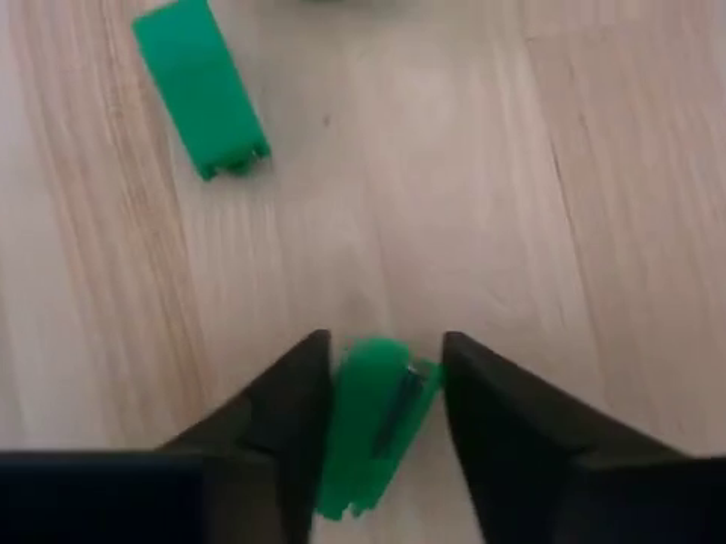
the green block seen at [185, 52] left or right of hand - left
the green block seen at [185, 52] distance along gripper axis - 2 cm
